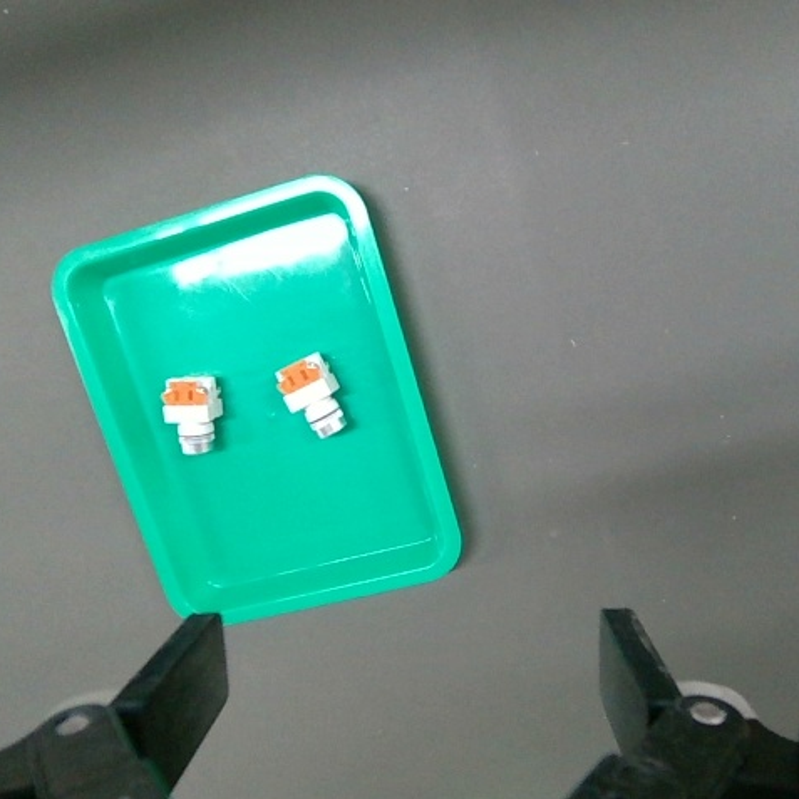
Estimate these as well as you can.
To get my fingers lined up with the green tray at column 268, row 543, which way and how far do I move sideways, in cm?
It comes to 15.5 cm to the left.
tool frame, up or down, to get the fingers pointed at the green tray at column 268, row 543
Go down.
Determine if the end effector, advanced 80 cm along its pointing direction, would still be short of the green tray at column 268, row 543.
No.
